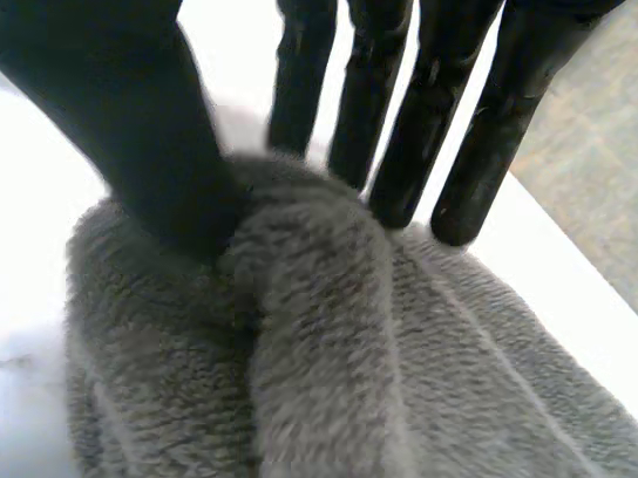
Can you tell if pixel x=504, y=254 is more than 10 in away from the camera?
yes
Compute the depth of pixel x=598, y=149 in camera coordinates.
27.7 in
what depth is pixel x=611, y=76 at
28.1 in
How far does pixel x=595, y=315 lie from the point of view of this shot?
20.5 in
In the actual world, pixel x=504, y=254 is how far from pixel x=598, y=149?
13.1 in
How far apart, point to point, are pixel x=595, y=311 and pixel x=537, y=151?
13.6 in
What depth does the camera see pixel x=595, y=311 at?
20.9 in
